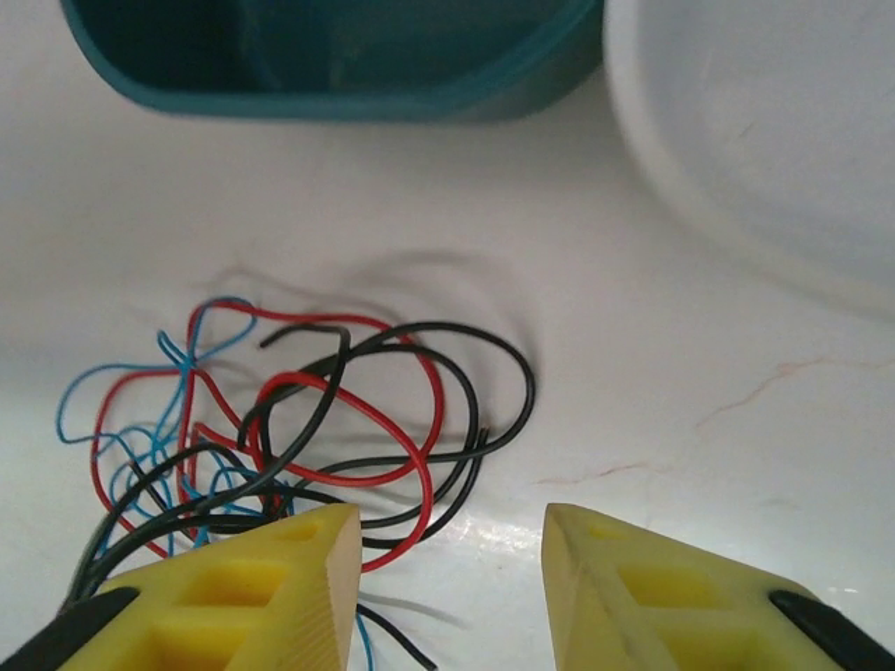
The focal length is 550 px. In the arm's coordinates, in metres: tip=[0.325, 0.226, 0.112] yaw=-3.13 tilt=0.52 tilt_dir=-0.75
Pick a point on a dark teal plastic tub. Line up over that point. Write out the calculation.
Dark teal plastic tub: pixel (256, 59)
Going straight down, the gripper lands at: (561, 408)
Gap right in the image ≈ -0.113 m
Gap up in the image ≈ 0.122 m
Image right, in the arm's axes = (cos(yaw), sin(yaw)) = (cos(-3.13), sin(-3.13)) = (-1.000, -0.012)
Image up, in the arm's axes = (-sin(yaw), cos(yaw)) = (0.012, -1.000)
Move = gap right × image right + gap up × image up = -0.113 × (-1.000, -0.012) + 0.122 × (0.012, -1.000) = (0.114, -0.121) m
New position = tip + move = (0.325, 0.226) + (0.114, -0.121) = (0.439, 0.105) m
Distance to move = √(0.114² + (-0.121)²) = 0.166 m
Lined up to begin with (within 0.02 m)? 0.166 ≥ 0.02, so no
